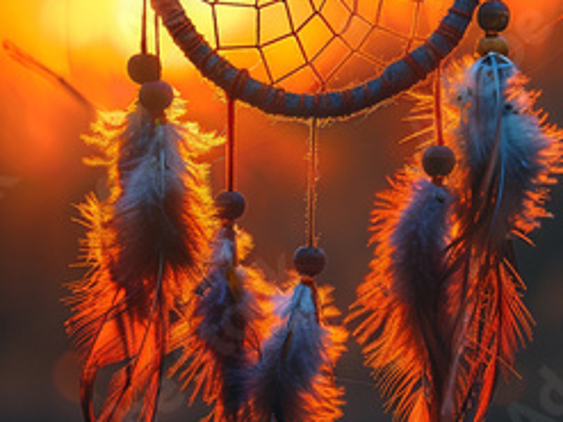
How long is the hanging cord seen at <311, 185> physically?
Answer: 4.1 cm
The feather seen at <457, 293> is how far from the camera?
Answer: 47.5 cm
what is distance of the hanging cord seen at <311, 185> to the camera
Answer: 49.3 cm
